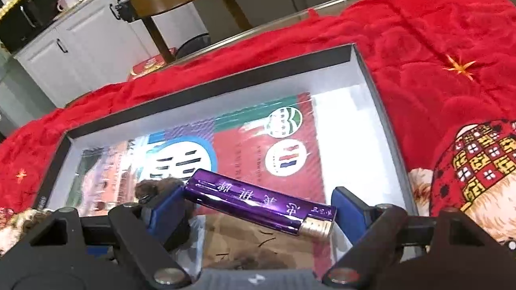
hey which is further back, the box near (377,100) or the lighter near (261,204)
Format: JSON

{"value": "box"}

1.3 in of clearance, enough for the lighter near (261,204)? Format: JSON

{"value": true}

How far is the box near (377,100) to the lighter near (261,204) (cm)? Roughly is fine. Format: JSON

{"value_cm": 10}

